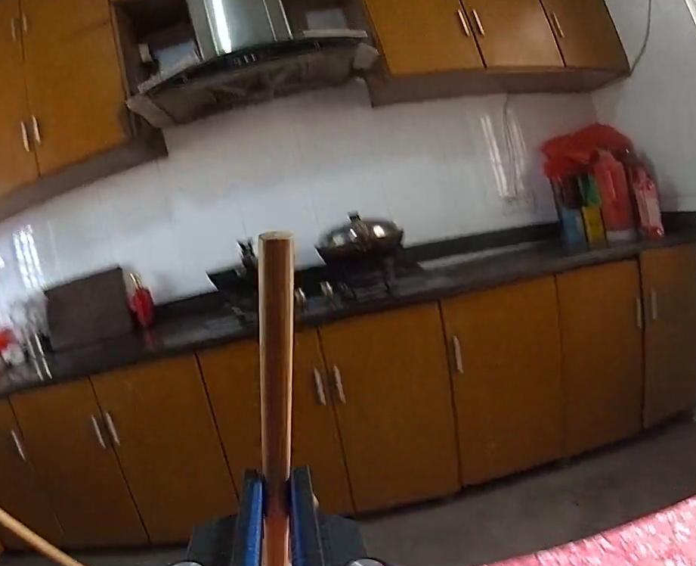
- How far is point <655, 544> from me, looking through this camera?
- Approx. 35.2cm
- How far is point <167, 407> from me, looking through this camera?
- Approx. 131.6cm
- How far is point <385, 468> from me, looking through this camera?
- Approx. 140.9cm
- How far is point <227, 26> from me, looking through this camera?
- Approx. 148.6cm
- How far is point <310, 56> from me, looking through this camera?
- Approx. 143.9cm
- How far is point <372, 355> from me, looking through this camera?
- Approx. 136.2cm
